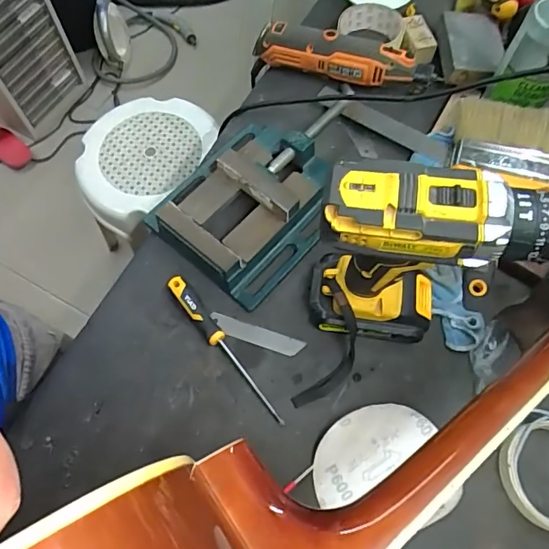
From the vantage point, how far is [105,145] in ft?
3.120

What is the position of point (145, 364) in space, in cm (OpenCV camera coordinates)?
(-12.8, 8.8, 46.1)

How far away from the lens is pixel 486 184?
11.71 inches

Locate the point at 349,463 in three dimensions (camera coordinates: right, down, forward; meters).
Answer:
(0.064, 0.164, 0.424)

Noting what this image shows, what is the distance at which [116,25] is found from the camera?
5.252ft

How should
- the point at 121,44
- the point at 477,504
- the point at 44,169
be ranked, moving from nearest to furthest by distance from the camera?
1. the point at 477,504
2. the point at 44,169
3. the point at 121,44

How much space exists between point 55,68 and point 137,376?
1.354 meters

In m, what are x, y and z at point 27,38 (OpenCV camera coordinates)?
(-0.727, -0.695, 1.306)

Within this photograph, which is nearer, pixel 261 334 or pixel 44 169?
pixel 261 334

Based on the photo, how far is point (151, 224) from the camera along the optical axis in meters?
0.522

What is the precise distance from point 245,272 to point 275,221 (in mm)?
63

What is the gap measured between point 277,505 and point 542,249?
22.0 cm

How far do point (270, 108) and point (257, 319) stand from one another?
0.262 meters

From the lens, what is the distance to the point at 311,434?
430 mm

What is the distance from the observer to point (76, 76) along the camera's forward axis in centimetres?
153.7

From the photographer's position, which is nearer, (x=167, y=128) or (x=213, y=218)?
(x=213, y=218)

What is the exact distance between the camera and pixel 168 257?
50.0 centimetres

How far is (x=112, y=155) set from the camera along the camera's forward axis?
95.0 centimetres

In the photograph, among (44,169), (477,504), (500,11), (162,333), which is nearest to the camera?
(477,504)

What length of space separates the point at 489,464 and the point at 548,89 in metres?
0.379

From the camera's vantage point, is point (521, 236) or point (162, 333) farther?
point (162, 333)

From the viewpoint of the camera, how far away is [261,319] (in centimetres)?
48.0

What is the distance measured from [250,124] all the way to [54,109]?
1.226 metres
